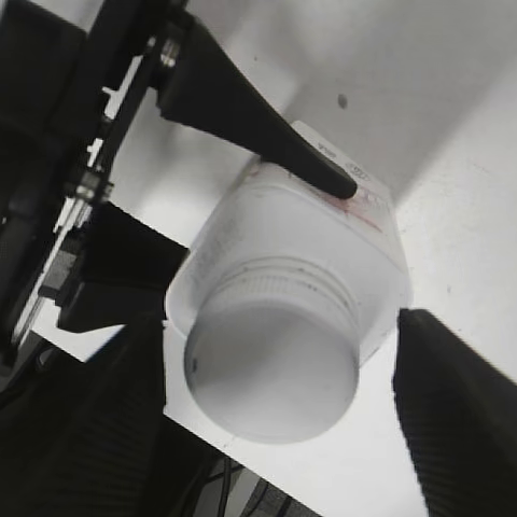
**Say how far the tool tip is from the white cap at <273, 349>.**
0.4 inches

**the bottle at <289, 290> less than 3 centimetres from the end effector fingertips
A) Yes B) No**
A

